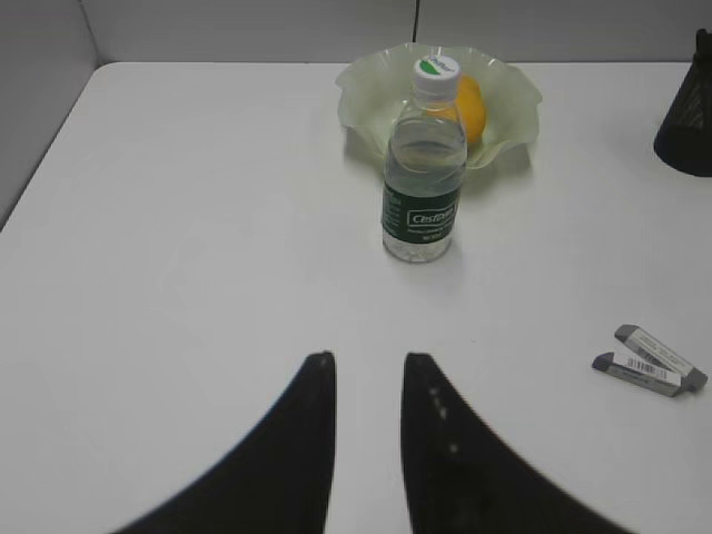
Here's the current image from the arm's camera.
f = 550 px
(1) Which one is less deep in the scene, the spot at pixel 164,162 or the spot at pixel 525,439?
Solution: the spot at pixel 525,439
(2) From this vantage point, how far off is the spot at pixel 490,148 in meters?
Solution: 0.562 meters
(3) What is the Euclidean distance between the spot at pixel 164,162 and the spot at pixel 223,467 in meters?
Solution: 0.525 meters
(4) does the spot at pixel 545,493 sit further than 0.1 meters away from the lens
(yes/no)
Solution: no
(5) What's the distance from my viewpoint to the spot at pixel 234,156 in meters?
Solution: 0.567 meters
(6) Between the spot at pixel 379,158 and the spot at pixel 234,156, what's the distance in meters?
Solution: 0.151 meters
